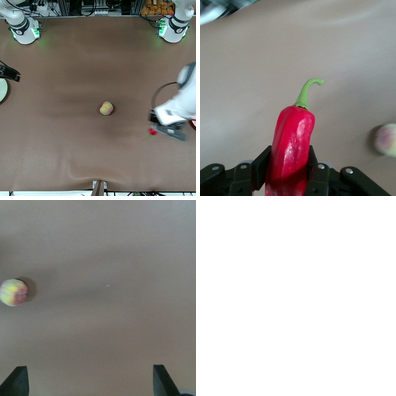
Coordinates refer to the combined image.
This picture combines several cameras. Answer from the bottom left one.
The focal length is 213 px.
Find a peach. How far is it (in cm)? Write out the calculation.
Location: (12, 292)
Opposite edges: (13, 279), (13, 306)
Size in pixels = 306 - 279 = 27 px
True size ~ 7.7 cm
Depth = focal length * true size / size in pixels = 213 * 7.7 / 27 = 60.7 cm
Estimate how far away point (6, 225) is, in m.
0.602
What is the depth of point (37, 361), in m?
0.738
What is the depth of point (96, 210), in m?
0.539
